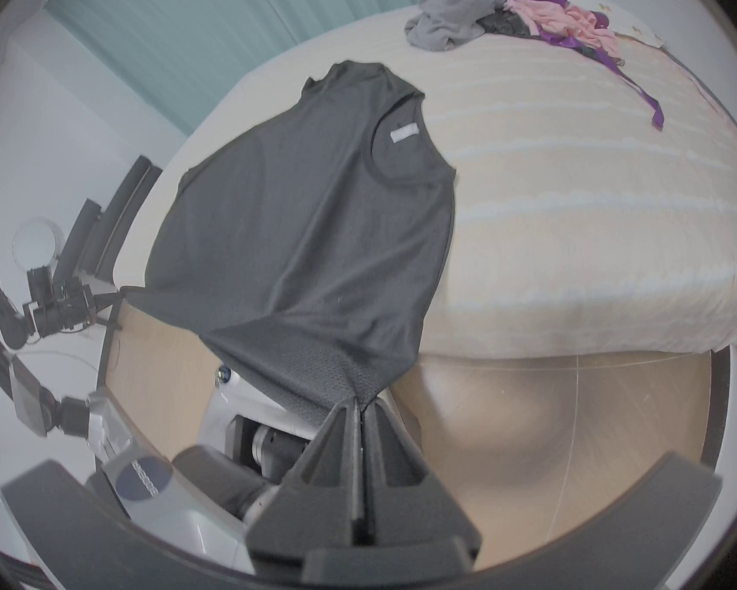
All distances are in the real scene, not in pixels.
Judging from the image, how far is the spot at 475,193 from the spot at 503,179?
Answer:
3.1 cm.
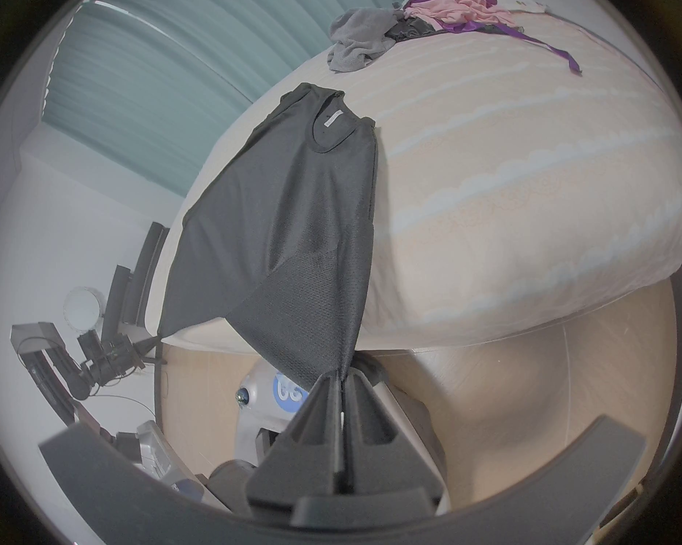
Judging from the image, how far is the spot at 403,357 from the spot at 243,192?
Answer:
52.8 cm.
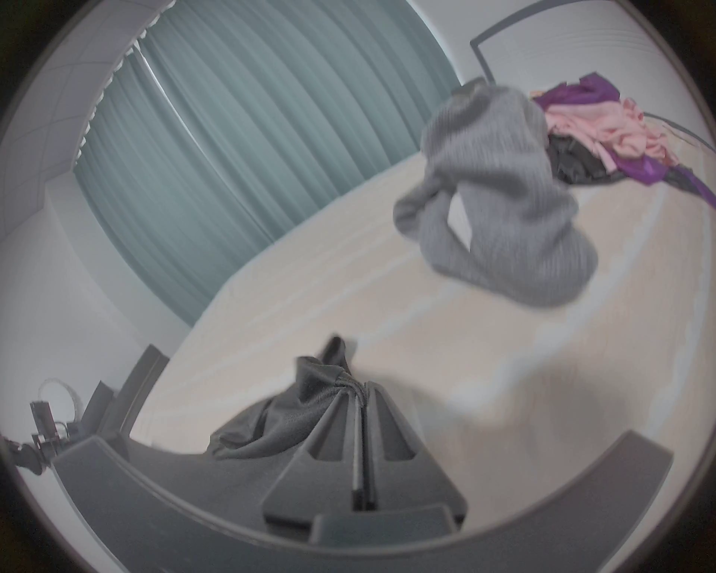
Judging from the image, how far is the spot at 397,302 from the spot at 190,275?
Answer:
213.9 cm.
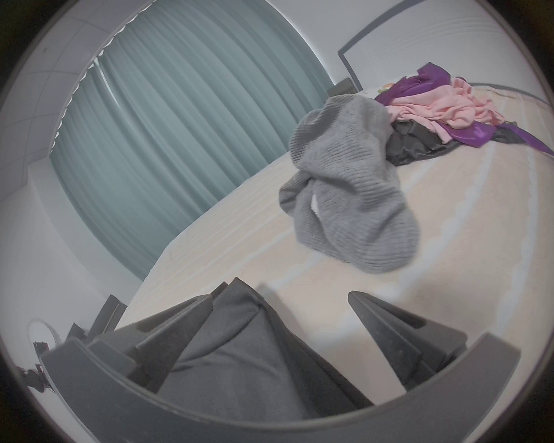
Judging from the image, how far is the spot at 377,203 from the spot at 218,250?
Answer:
33.0 cm.
